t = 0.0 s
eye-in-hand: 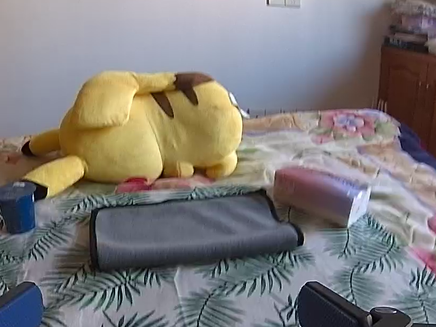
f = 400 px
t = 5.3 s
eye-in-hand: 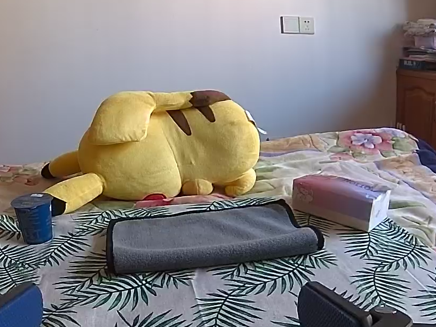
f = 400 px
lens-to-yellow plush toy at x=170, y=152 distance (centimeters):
79
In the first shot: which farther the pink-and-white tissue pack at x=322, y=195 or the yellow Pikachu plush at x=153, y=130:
yellow Pikachu plush
